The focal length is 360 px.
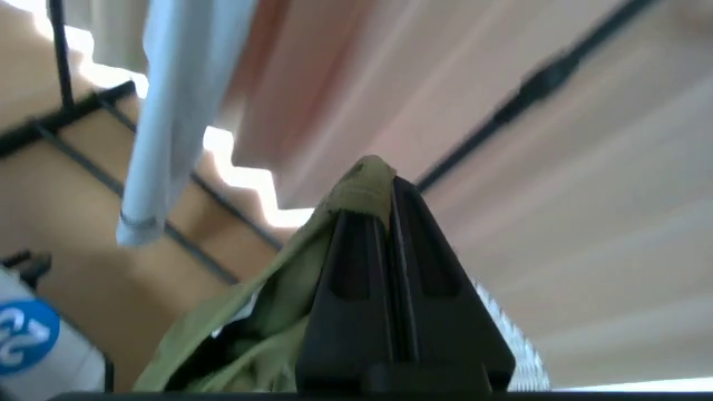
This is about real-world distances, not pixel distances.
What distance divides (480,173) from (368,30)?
13.33 inches

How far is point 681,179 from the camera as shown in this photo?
1.854ft

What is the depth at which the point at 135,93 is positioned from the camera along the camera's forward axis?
38.63 inches

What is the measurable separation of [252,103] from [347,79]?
10.31 inches

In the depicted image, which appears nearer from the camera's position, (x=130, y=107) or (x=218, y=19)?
(x=218, y=19)

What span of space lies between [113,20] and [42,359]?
2.046 ft

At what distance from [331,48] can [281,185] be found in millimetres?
457

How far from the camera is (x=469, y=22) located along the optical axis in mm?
553

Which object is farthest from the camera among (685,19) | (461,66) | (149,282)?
(149,282)

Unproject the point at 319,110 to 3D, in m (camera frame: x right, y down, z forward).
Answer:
(-0.080, -0.201, 0.801)

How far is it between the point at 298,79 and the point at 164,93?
32.9 centimetres

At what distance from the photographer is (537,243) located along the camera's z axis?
2.504ft

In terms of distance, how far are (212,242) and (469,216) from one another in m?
0.630

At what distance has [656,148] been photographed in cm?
55.1

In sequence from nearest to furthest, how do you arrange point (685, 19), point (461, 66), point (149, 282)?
point (685, 19), point (461, 66), point (149, 282)

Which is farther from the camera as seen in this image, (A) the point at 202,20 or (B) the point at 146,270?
(B) the point at 146,270

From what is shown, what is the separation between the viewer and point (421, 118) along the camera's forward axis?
696 millimetres

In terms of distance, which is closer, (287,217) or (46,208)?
(46,208)

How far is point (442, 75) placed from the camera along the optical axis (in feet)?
2.047

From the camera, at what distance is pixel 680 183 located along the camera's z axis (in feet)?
1.864

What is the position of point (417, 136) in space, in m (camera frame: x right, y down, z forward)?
(0.124, -0.130, 0.726)

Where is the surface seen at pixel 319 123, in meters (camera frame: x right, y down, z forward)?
(-0.082, -0.178, 0.823)

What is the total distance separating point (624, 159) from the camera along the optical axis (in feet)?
1.904
